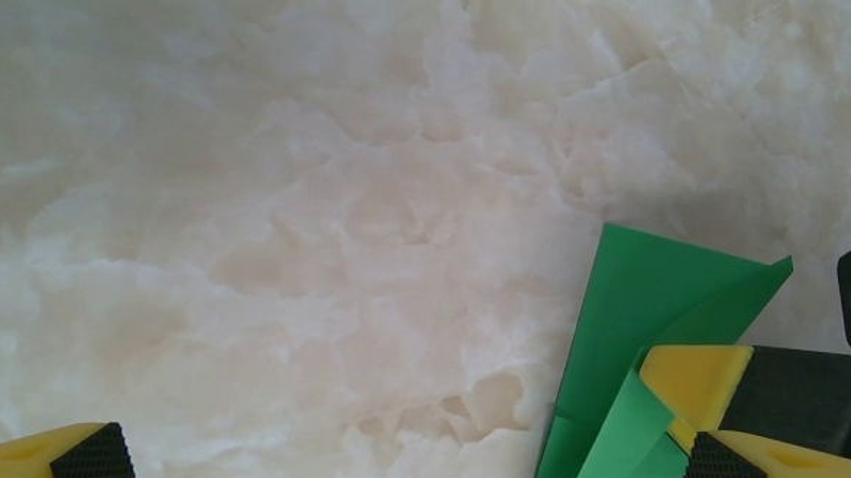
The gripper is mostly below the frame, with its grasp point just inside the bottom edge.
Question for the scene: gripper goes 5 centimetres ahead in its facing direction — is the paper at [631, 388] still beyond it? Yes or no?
Yes.

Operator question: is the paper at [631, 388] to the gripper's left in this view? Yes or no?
No.

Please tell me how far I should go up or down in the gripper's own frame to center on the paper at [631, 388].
8.6 centimetres down.

